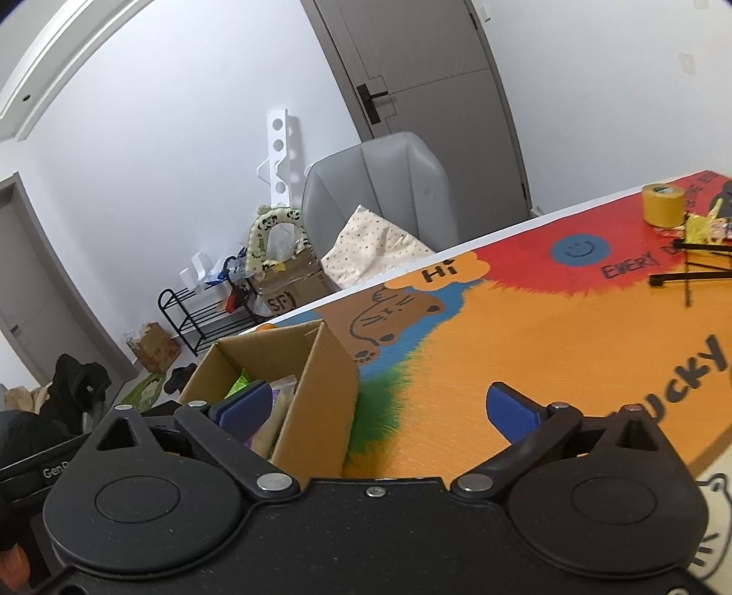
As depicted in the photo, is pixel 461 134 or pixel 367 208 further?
pixel 461 134

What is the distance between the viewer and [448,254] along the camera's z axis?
560mm

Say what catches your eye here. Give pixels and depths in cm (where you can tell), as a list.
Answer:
- yellow tape roll (662, 204): 36.9 cm
- orange mat (503, 348): 34.9 cm
- black wire stand (691, 266)
- box (316, 385): 27.6 cm

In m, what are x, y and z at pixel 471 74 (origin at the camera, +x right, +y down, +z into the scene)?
(0.531, -1.264, 1.543)

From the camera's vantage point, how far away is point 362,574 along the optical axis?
0.037 meters

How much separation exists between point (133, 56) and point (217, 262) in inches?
60.72

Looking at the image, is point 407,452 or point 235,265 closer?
point 407,452

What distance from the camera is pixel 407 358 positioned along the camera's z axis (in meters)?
0.396

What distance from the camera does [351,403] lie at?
32.3cm

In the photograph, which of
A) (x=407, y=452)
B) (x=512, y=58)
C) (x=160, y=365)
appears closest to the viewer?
(x=407, y=452)

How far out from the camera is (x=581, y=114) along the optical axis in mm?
1009

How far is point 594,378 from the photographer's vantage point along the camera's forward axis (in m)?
0.269

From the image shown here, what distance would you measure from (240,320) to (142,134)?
141.6 cm

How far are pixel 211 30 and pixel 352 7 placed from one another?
80.2 centimetres

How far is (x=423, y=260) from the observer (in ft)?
1.876

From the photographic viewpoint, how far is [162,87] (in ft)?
4.703

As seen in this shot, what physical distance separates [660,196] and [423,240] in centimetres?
74.4

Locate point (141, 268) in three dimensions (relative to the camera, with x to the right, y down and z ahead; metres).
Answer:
(-1.678, -0.243, 2.028)
